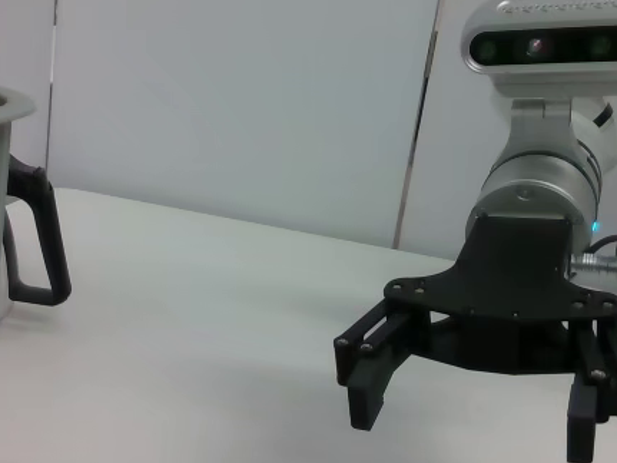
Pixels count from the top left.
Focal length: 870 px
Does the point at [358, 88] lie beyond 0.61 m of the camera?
Yes.
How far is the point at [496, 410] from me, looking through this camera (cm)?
I'd say 57.1 cm.
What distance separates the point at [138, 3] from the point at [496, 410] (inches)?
22.3 in
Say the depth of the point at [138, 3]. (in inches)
The camera is 35.4 in from the point at [138, 3].
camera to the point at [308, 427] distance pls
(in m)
0.510 m from the camera.
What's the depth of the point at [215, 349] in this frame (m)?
About 0.595 m from the camera.
